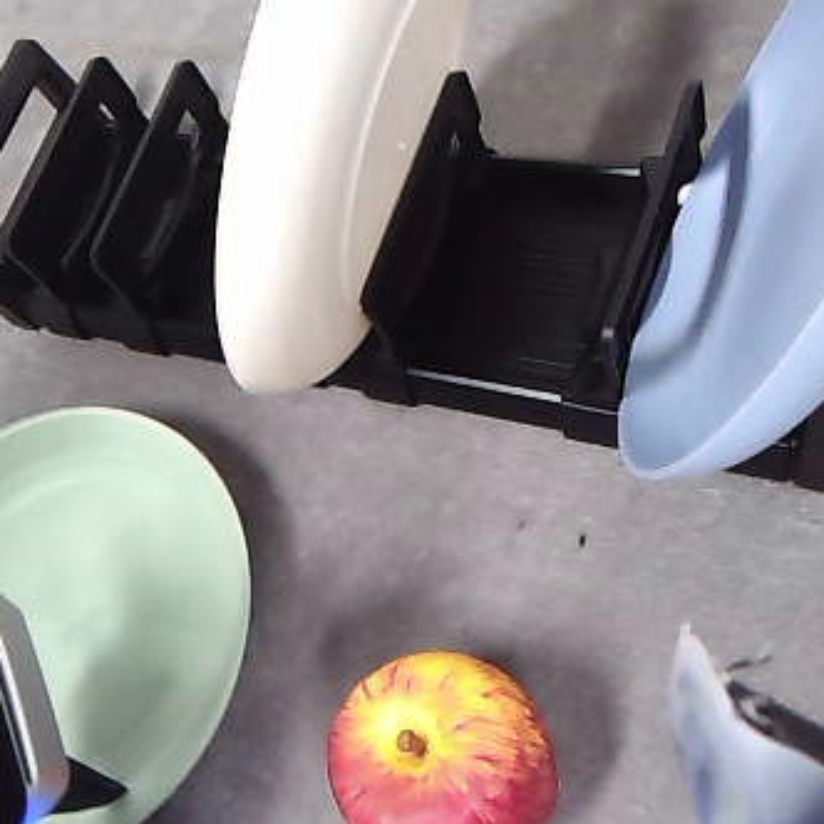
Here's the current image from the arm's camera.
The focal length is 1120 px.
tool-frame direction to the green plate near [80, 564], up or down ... down
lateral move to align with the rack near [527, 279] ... right 10 cm
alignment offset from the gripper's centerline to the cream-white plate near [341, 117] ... right 1 cm, up 5 cm
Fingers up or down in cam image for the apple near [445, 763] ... down
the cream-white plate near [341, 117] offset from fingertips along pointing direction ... 23 cm
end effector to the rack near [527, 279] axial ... 35 cm
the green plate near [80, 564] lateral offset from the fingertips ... left 10 cm
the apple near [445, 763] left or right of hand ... right
